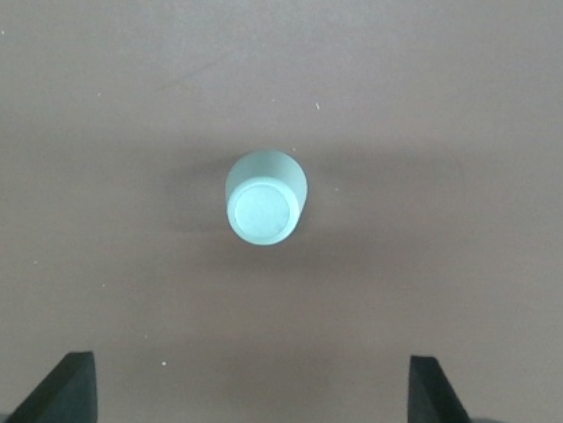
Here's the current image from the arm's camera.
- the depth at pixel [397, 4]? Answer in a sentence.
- It's roughly 45.2 centimetres from the lens.
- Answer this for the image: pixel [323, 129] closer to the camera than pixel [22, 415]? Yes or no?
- No.
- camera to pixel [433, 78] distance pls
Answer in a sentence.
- It's about 46.9 centimetres away.
